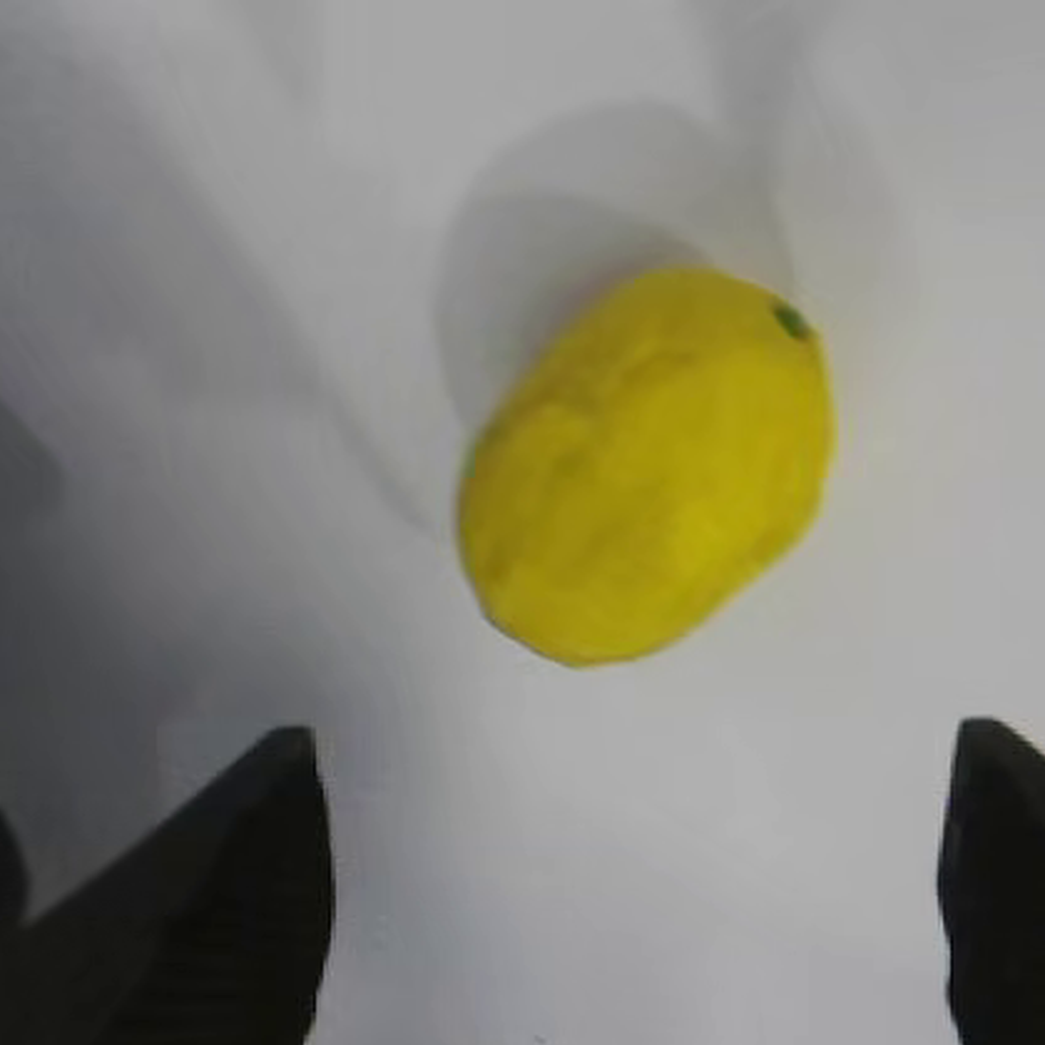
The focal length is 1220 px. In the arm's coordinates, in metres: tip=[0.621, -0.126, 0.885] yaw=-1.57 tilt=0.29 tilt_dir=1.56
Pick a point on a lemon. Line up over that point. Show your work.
Lemon: pixel (650, 466)
Spot straight below the gripper: (734, 580)
Gap right in the picture ~ -0.013 m
Gap up in the picture ~ 0.016 m
Picture right, in the arm's axes = (cos(yaw), sin(yaw)) = (cos(-1.57), sin(-1.57)) = (0.001, -1.000)
Picture up, in the arm's axes = (-sin(yaw), cos(yaw)) = (1.000, 0.001)
Move = gap right * picture right + gap up * picture up = -0.013 * (0.001, -1.000) + 0.016 * (1.000, 0.001) = (0.016, 0.013) m
New position = tip + move = (0.621, -0.126) + (0.016, 0.013) = (0.637, -0.113) m
Length of the move = sqrt(0.016**2 + 0.013**2) = 0.021 m
Lined up already (within 0.02 m)? 0.021 >= 0.02, so no
